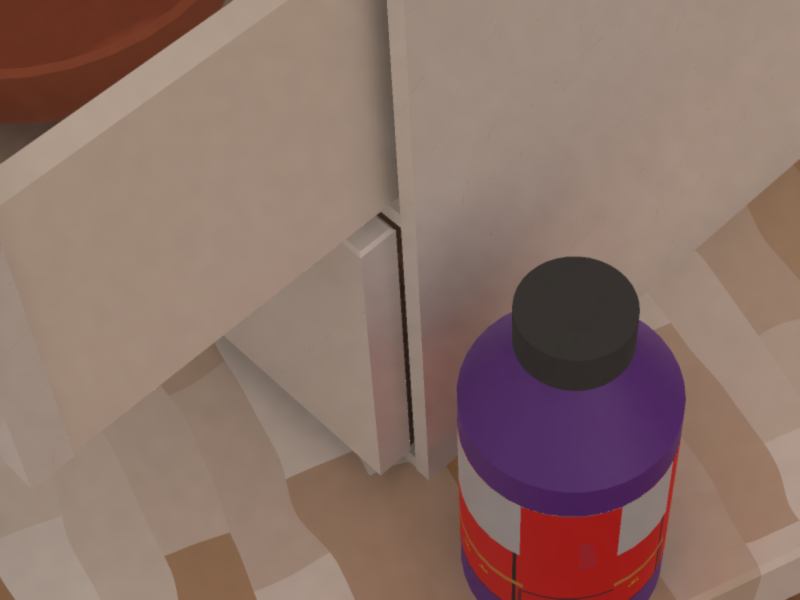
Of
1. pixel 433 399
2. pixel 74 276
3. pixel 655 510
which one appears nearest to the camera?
pixel 74 276

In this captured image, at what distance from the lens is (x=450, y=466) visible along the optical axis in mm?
581

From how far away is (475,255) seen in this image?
510 mm

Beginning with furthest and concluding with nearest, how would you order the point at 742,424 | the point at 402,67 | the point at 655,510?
the point at 742,424 → the point at 655,510 → the point at 402,67

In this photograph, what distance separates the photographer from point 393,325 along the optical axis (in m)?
0.519

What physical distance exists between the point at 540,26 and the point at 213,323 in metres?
0.103

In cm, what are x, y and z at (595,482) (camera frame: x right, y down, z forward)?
(4.7, 4.4, 47.6)

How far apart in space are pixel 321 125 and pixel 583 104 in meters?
0.092

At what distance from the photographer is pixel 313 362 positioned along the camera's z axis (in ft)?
1.822

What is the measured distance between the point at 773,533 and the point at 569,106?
148mm

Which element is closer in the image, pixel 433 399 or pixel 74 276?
pixel 74 276

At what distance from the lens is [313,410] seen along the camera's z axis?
1.906 ft

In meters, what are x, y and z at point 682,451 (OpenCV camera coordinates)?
(0.083, 0.045, 0.581)

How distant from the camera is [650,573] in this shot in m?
0.537

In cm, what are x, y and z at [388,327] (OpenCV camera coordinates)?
(-0.3, 0.7, 51.7)

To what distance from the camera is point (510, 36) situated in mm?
454

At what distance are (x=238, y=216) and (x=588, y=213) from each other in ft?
0.464

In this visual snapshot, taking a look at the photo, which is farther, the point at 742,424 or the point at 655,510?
the point at 742,424

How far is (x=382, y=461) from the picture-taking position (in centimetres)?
56.6

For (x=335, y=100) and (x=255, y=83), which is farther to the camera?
(x=335, y=100)

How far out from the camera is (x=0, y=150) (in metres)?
0.493

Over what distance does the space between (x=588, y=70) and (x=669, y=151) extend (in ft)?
0.247

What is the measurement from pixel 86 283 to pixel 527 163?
0.137 meters
